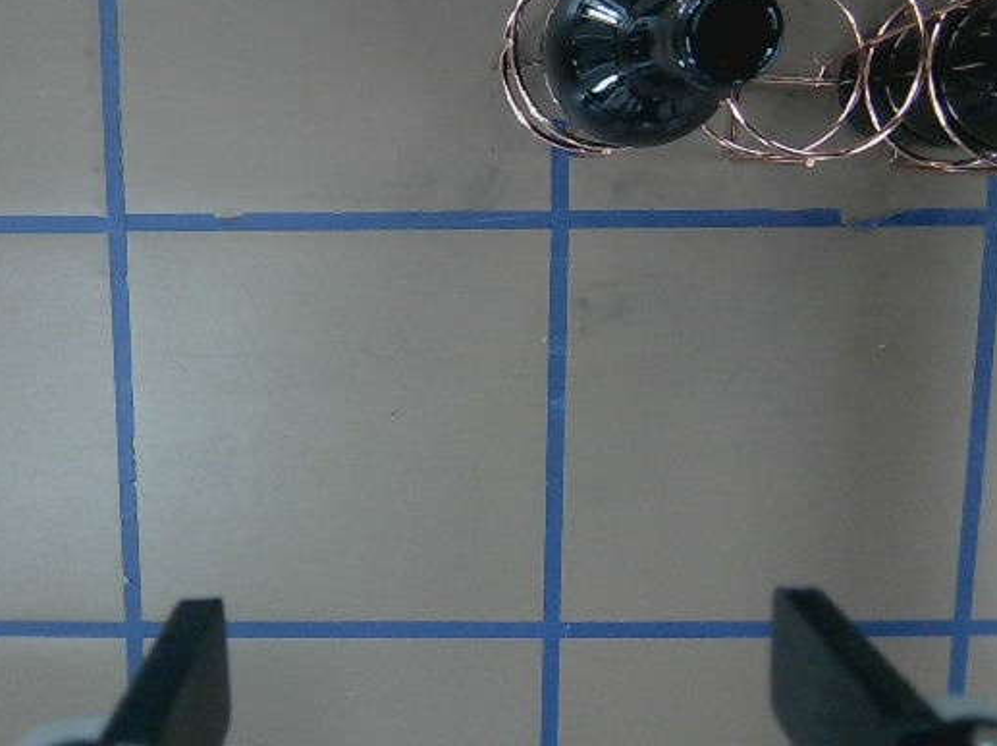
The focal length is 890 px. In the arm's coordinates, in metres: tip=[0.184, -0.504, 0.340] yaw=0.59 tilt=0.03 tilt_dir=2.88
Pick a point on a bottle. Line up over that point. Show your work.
Bottle: at (650, 41)
Where the gripper would land: (464, 347)
Offset right in the picture ≈ 0.057 m
Offset up in the picture ≈ 0.125 m
Picture right, in the arm's axes = (cos(yaw), sin(yaw)) = (cos(0.59), sin(0.59)) = (0.831, 0.556)
Picture up, in the arm's axes = (-sin(yaw), cos(yaw)) = (-0.556, 0.831)
Move = offset right × picture right + offset up × picture up = 0.057 × (0.831, 0.556) + 0.125 × (-0.556, 0.831) = (-0.022, 0.136) m
Target = tip + move = (0.184, -0.504) + (-0.022, 0.136) = (0.162, -0.368) m
Distance to move = √((-0.022)² + 0.136²) = 0.138 m
Lined up before moving (within 0.02 m)? 0.138 ≥ 0.02, so no
